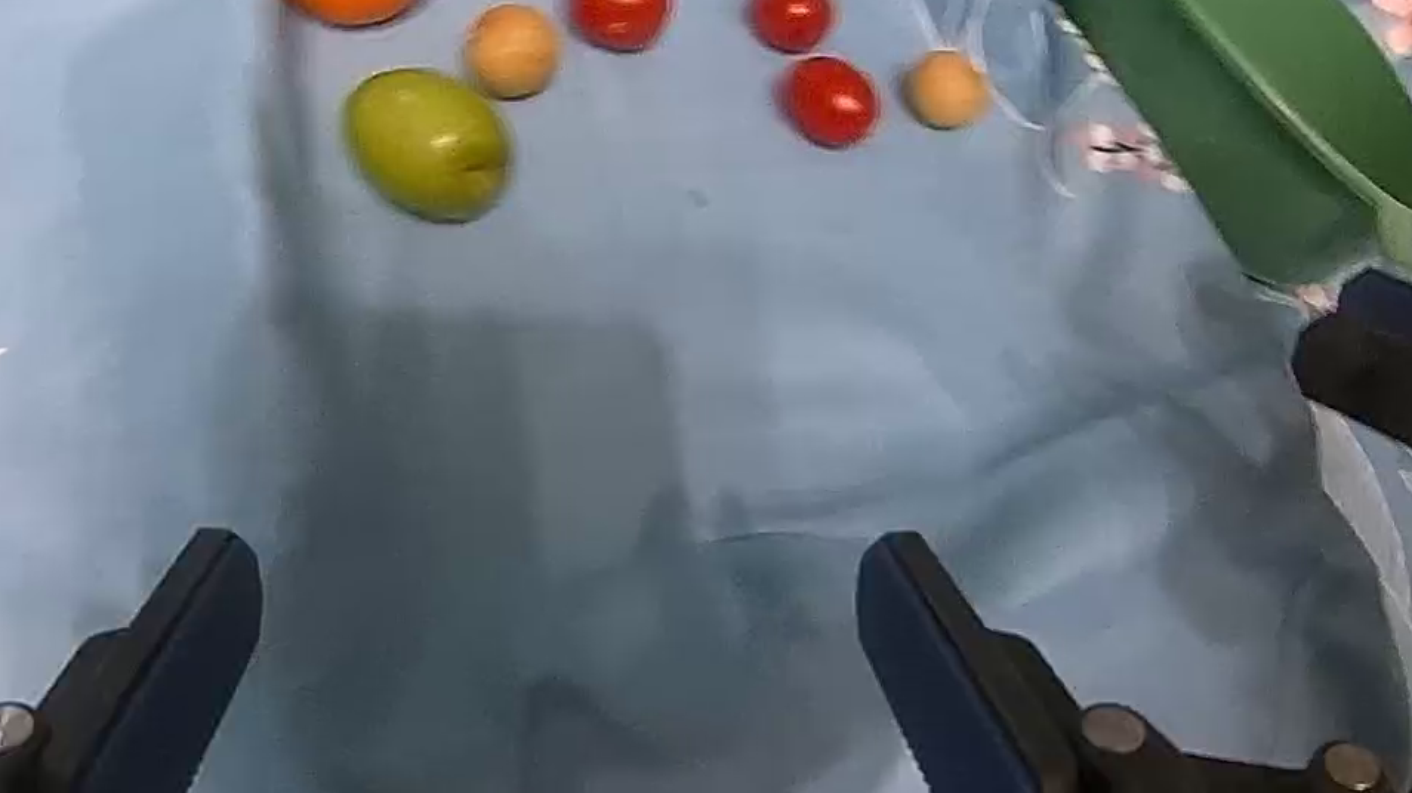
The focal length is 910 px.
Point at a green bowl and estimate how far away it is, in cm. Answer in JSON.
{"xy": [1278, 108], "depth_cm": 21.5}
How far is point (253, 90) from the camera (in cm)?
19.2
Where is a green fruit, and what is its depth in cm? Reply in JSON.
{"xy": [431, 141], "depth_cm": 20.1}
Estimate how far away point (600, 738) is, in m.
0.153
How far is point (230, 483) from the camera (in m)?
0.168
